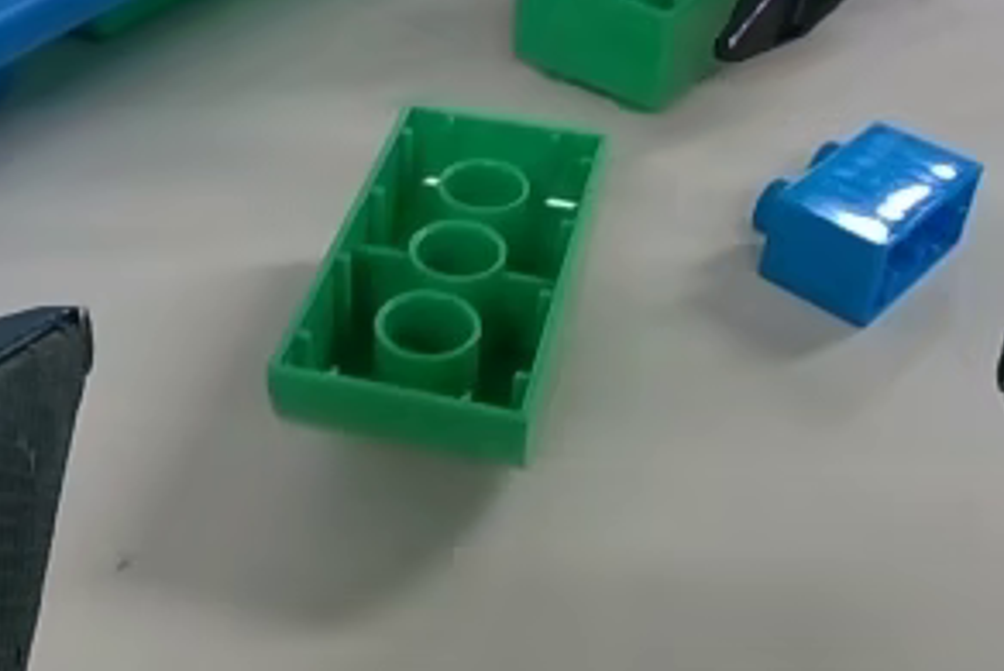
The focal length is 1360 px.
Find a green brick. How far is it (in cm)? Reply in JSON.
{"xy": [428, 332], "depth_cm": 17.0}
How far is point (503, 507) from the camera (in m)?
0.172
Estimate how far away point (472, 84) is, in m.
0.253
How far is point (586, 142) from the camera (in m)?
0.198
